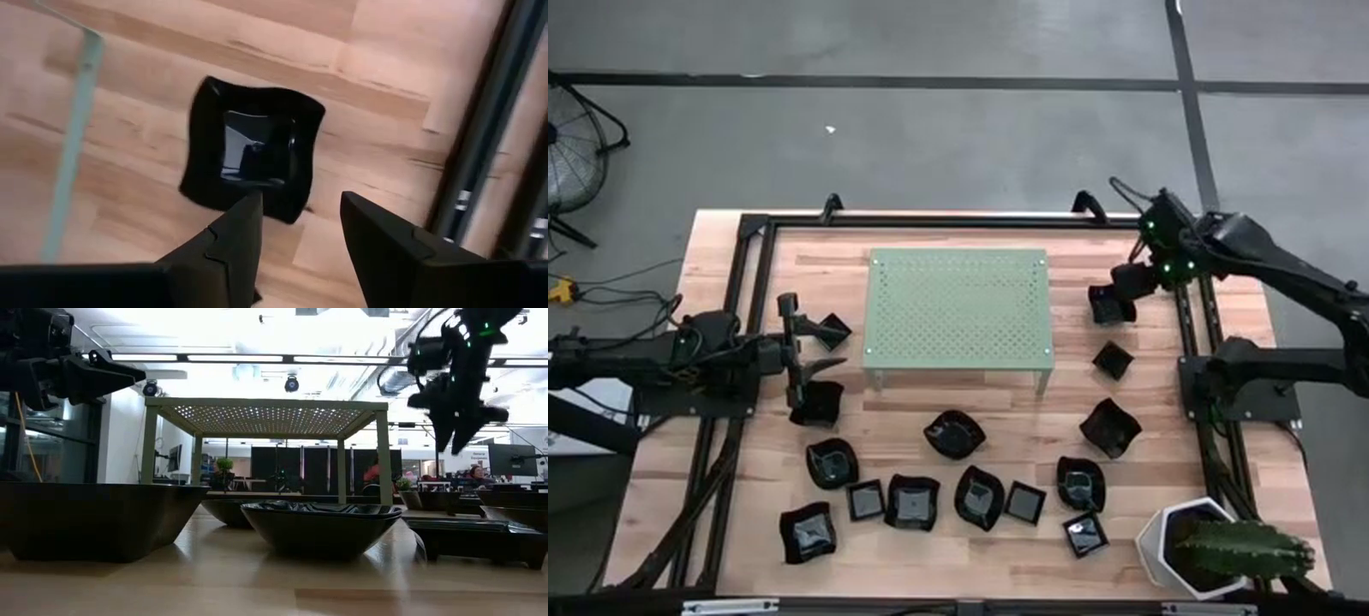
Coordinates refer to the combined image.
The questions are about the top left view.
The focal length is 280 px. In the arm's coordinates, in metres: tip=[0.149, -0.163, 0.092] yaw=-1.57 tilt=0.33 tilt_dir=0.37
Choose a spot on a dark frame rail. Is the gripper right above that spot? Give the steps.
Dark frame rail: at (480, 137)
Where the gripper would land: (310, 171)
Error right in the image ≈ 0.119 m
Error up in the image ≈ 0.026 m
Image right, in the arm's axes = (cos(yaw), sin(yaw)) = (cos(-1.57), sin(-1.57)) = (0.001, -1.000)
Image up, in the arm's axes = (-sin(yaw), cos(yaw)) = (1.000, 0.001)
Move = error right × image right + error up × image up = 0.119 × (0.001, -1.000) + 0.026 × (1.000, 0.001) = (0.026, -0.119) m
Target = tip + move = (0.149, -0.163) + (0.026, -0.119) = (0.175, -0.282) m
Distance to move = √(0.026² + (-0.119)²) = 0.122 m
Lined up (within 0.02 m)? 0.122 ≥ 0.02, so no
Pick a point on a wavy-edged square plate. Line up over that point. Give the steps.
Wavy-edged square plate: at (252, 151)
Where the gripper would land: (310, 171)
Error right in the image ≈ -0.045 m
Error up in the image ≈ 0.015 m
Image right, in the arm's axes = (cos(yaw), sin(yaw)) = (cos(-1.57), sin(-1.57)) = (0.001, -1.000)
Image up, in the arm's axes = (-sin(yaw), cos(yaw)) = (1.000, 0.001)
Move = error right × image right + error up × image up = -0.045 × (0.001, -1.000) + 0.015 × (1.000, 0.001) = (0.015, 0.045) m
Target = tip + move = (0.149, -0.163) + (0.015, 0.045) = (0.164, -0.118) m
Distance to move = √(0.015² + 0.045²) = 0.047 m
Lined up already (within 0.02 m)? 0.047 ≥ 0.02, so no
